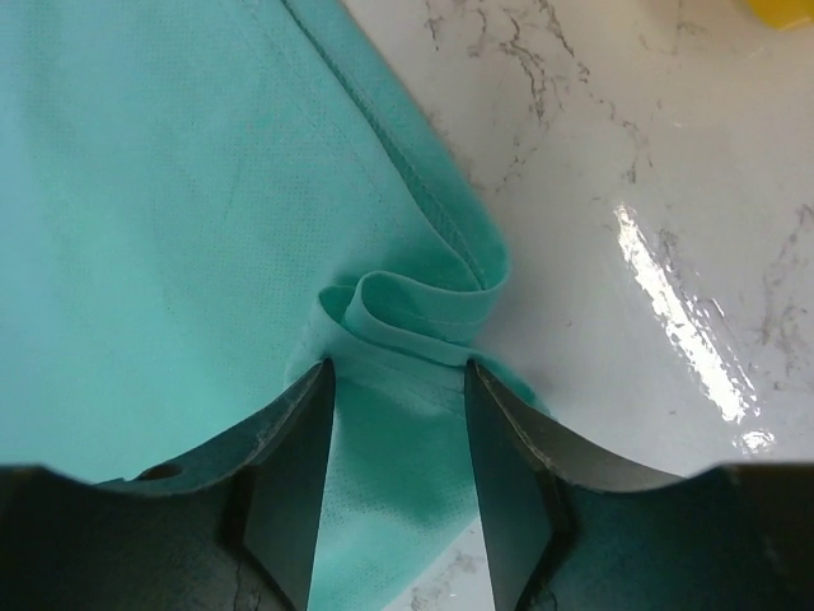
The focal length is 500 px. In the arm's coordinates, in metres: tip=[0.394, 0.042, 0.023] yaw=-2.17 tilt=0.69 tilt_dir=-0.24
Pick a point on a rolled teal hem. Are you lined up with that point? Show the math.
Rolled teal hem: pixel (420, 312)
Spot straight below the gripper: (401, 372)
Gap right in the picture: about 0.006 m
Gap up in the picture: about 0.020 m
Picture right, in the arm's axes = (cos(yaw), sin(yaw)) = (cos(-2.17), sin(-2.17)) = (-0.564, -0.826)
Picture up, in the arm's axes = (-sin(yaw), cos(yaw)) = (0.826, -0.564)
Move = gap right * picture right + gap up * picture up = 0.006 * (-0.564, -0.826) + 0.020 * (0.826, -0.564) = (0.013, -0.016) m
Goal = tip + move = (0.394, 0.042) + (0.013, -0.016) = (0.407, 0.026) m
Length of the move = sqrt(0.013^2 + (-0.016)^2) = 0.021 m
Lined up (within 0.02 m)? 0.021 >= 0.02, so no
